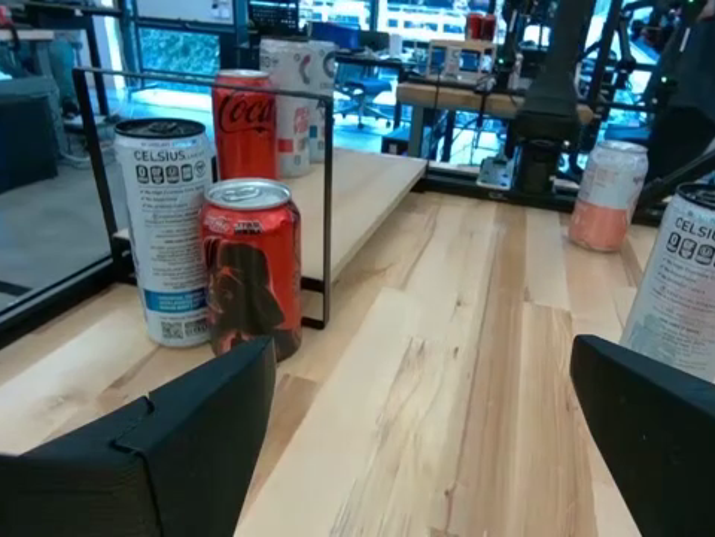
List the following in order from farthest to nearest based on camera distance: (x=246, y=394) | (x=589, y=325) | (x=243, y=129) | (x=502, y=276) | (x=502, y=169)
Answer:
(x=502, y=169) → (x=502, y=276) → (x=589, y=325) → (x=243, y=129) → (x=246, y=394)

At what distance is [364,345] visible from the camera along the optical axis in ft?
1.294

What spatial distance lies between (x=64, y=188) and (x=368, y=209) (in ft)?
10.493

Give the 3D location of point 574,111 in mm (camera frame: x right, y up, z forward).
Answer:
(303, 220, 660)

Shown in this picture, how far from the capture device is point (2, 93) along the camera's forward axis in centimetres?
297.4

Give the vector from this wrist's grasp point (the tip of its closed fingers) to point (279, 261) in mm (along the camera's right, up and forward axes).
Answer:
(-65, 25, 204)

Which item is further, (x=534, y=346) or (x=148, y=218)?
(x=534, y=346)

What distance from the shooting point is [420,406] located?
13.31 inches

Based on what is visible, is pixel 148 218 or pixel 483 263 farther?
pixel 483 263

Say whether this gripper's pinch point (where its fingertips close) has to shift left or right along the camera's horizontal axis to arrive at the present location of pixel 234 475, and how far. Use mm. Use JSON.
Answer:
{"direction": "left", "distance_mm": 37}

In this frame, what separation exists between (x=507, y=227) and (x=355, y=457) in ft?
1.460

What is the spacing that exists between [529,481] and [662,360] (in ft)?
0.361

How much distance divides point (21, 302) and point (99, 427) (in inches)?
15.89

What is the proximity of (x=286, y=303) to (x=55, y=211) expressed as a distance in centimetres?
290.2

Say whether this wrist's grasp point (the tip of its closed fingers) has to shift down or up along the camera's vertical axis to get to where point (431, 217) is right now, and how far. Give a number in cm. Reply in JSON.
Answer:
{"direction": "up", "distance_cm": 9.2}

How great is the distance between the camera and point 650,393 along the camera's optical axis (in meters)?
0.077

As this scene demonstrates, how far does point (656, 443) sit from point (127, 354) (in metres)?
0.366

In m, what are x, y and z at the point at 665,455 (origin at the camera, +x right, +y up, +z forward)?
(0.049, -0.030, 0.074)

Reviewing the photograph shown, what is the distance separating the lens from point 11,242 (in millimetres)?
2289

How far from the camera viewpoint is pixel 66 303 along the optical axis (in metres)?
0.414

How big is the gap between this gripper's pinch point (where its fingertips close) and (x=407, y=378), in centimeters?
26.1

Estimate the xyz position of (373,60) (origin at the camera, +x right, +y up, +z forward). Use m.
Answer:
(0.101, 1.302, 3.030)

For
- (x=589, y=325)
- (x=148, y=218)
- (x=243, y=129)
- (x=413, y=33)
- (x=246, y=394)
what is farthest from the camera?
(x=413, y=33)

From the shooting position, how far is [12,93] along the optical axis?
3016 millimetres

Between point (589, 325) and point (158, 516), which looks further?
point (589, 325)

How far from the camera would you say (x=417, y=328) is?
0.418m

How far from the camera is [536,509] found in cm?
26.6
